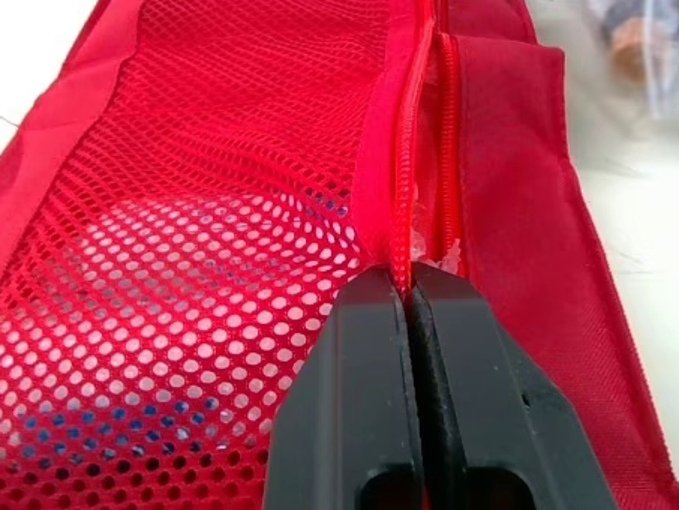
Report the depth difference of the surface at (237, 98) with respect to the surface at (363, 399).
(1) 105 mm (2) 66 mm
Answer: 1
Can you tell how far the surface at (86, 330) is from the camera?
(1) 66 mm (2) 121 mm
Answer: 2
What's the 3D distance the surface at (237, 98) to the surface at (438, 429)?
(1) 88 mm (2) 130 mm
Answer: 2
From where this photo was taken, how far away is the surface at (438, 429)?
(1) 64 mm (2) 41 mm
Answer: 1
From this vantage point, how far off is the surface at (332, 341)?
(1) 72 mm (2) 136 mm (3) 486 mm (4) 257 mm
Answer: 1
Using depth, how far is the surface at (588, 200) from the surface at (363, 399)?
(1) 134 mm (2) 294 mm
Answer: 1
Measure the surface at (544, 201) to the surface at (86, 330), straight line.
(1) 204 mm (2) 118 mm (3) 353 mm
Answer: 2
